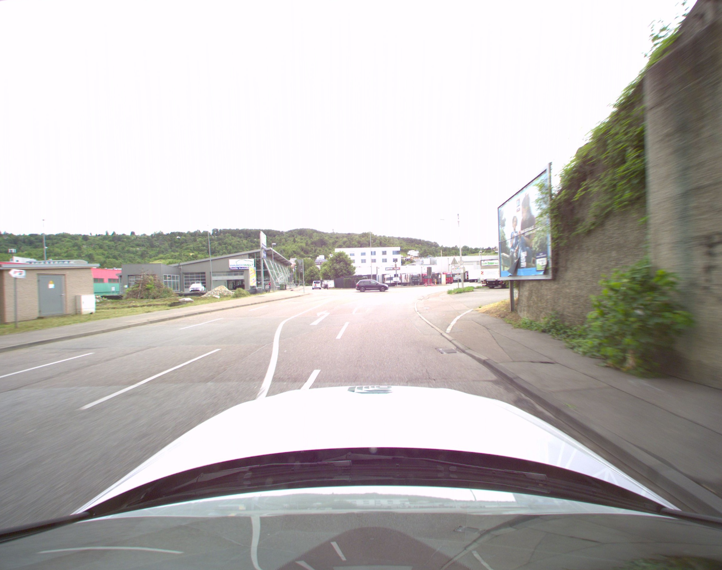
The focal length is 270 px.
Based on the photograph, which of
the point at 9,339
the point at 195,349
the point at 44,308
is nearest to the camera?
the point at 195,349

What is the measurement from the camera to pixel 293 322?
34.4 feet

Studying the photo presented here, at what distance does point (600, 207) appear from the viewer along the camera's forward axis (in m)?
5.40

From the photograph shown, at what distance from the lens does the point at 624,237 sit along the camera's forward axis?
4800 mm

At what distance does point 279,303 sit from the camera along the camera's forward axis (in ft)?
67.9

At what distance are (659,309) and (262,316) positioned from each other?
12931 millimetres

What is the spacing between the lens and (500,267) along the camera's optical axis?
10255 mm

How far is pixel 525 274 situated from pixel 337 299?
17.1 m

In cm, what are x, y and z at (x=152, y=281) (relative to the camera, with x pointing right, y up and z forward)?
(-2229, 19, 2815)

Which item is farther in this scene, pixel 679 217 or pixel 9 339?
pixel 9 339

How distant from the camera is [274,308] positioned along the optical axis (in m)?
16.6

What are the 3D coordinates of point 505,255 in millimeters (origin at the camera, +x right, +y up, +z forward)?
(4999, 1001, 9679)

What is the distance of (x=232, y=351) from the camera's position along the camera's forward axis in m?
6.07

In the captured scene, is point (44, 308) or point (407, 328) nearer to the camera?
point (407, 328)

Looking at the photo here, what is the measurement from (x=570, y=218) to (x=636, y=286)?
108 inches

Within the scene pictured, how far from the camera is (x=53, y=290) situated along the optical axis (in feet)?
49.3

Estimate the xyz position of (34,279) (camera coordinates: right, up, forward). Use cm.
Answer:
(-1727, 18, 1409)

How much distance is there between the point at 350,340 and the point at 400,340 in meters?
1.33

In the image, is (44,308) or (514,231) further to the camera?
(44,308)

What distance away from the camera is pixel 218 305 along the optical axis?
61.2 ft

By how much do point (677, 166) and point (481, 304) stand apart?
463 inches

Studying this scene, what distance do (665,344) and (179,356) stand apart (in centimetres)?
830

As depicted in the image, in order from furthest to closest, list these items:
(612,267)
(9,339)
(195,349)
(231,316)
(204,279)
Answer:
(204,279)
(231,316)
(9,339)
(195,349)
(612,267)
